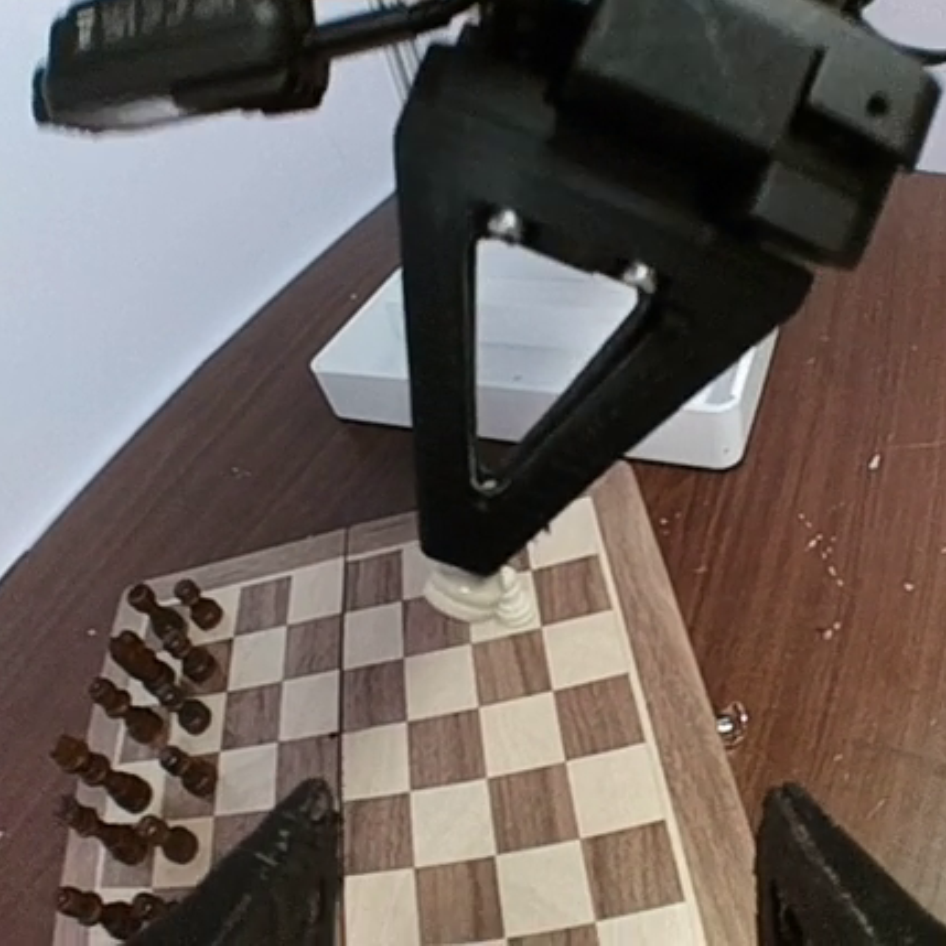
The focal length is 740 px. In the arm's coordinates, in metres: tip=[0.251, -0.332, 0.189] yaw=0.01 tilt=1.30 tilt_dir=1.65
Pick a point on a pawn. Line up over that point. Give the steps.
Pawn: at (177, 841)
Spot straight below the gripper: below the image
Offset right in the image: about -0.184 m
Offset up in the image: about 0.042 m
Image right, in the arm's axes = (cos(yaw), sin(yaw)) = (cos(0.01), sin(0.01)) = (1.000, 0.010)
Image up, in the arm's axes = (-sin(yaw), cos(yaw)) = (-0.010, 1.000)
Move = offset right * image right + offset up * image up = -0.184 * (1.000, 0.010) + 0.042 * (-0.010, 1.000) = (-0.184, 0.040) m
Target = tip + move = (0.251, -0.332) + (-0.184, 0.040) = (0.067, -0.292) m
Distance to move = sqrt((-0.184)^2 + 0.040^2) = 0.188 m
Already lined up (within 0.02 m)? 0.188 >= 0.02, so no
